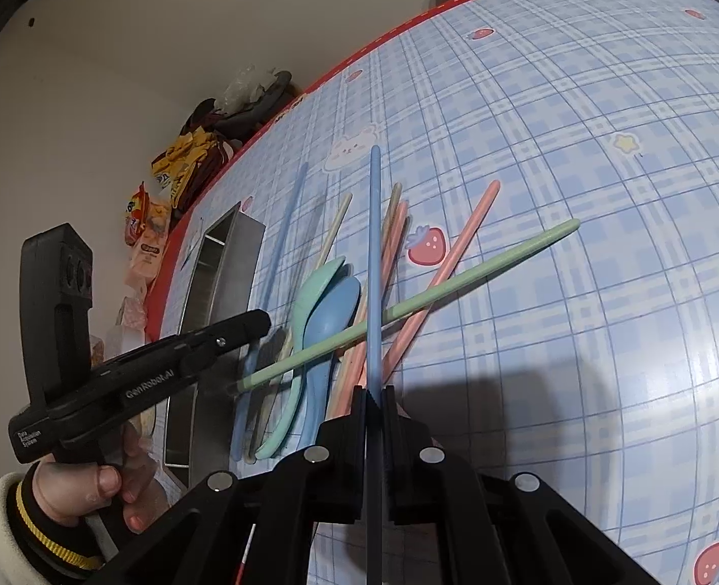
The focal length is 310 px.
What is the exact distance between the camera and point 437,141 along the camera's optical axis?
0.651 feet

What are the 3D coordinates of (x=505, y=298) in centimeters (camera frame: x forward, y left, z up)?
(13.3, -6.7, -0.2)

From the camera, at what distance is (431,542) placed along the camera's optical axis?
0.358ft

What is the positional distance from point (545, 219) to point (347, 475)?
0.458 feet

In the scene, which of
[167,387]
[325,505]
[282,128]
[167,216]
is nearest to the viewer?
[325,505]

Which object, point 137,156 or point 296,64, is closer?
point 137,156

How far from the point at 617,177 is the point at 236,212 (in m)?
0.313

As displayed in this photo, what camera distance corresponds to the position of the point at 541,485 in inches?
2.17

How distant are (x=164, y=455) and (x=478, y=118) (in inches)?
16.54

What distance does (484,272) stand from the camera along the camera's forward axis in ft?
0.453

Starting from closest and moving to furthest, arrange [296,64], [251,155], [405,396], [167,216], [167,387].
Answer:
[167,387], [405,396], [251,155], [167,216], [296,64]

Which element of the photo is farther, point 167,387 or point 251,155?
point 251,155

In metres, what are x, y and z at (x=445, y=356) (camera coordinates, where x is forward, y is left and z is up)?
(0.143, -0.041, -0.030)

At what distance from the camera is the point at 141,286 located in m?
0.724

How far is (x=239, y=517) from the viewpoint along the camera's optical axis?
0.055 meters

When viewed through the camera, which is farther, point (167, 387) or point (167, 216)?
point (167, 216)

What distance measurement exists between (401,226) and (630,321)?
130mm

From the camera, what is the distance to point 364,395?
0.367 feet

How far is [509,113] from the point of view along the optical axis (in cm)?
16.4

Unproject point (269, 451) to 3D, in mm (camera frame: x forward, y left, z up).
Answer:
(183, 61, -105)

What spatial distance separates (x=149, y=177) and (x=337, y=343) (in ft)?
3.736

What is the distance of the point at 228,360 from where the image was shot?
25.7cm

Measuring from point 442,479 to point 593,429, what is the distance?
7.6cm
